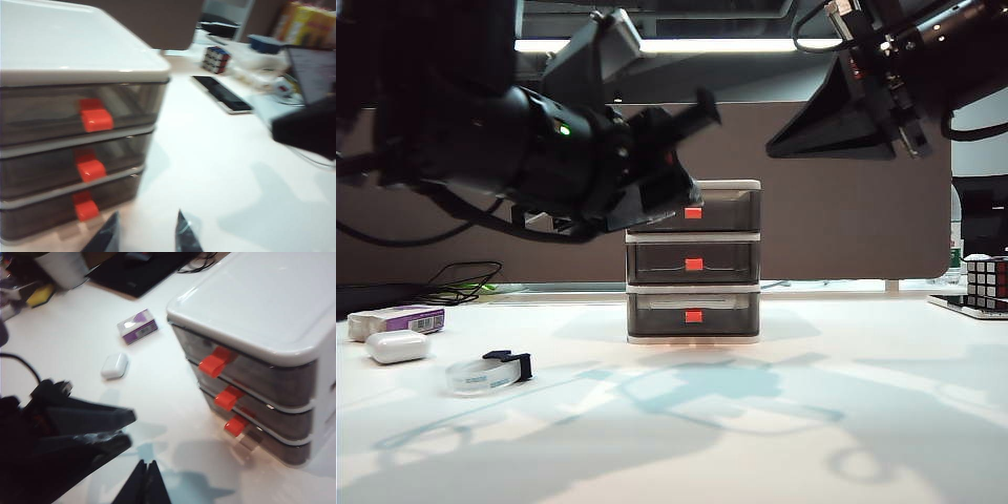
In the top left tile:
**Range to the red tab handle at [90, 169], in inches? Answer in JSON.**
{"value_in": 7.2}

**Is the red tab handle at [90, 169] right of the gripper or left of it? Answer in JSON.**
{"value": "left"}

